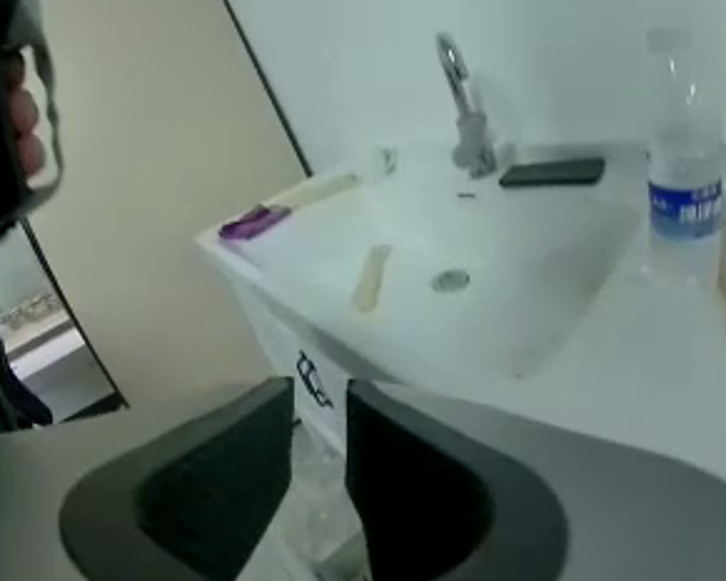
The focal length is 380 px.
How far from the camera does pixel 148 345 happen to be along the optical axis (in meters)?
1.24

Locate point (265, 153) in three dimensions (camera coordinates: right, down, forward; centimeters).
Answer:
(-34.3, -47.5, 122.9)

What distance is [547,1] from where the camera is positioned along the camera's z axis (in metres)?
0.43

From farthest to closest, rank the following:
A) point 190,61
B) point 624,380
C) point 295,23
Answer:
point 190,61
point 295,23
point 624,380

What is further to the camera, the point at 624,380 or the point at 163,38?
the point at 163,38

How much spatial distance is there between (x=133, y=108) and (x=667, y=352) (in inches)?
54.23

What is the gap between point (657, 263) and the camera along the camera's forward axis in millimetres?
297

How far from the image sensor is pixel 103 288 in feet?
3.70

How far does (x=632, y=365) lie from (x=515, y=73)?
50.0 centimetres

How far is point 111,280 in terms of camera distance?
1.13 meters

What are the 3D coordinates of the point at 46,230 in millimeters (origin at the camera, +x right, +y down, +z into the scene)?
(-1018, -145, 975)

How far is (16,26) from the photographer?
3.33 inches

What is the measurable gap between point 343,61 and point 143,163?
738 millimetres

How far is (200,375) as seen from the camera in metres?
1.35

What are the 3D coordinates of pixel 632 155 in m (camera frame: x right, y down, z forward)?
(0.398, -0.176, 0.467)

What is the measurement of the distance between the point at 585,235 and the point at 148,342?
52.30 inches

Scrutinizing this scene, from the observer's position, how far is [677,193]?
0.24 metres

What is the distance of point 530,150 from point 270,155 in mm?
926

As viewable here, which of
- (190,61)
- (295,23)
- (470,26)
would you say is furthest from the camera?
(190,61)

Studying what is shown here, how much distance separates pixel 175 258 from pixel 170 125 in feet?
1.49

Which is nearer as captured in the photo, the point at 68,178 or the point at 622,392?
the point at 622,392

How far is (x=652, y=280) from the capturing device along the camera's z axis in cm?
31.6

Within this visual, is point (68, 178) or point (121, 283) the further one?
point (121, 283)
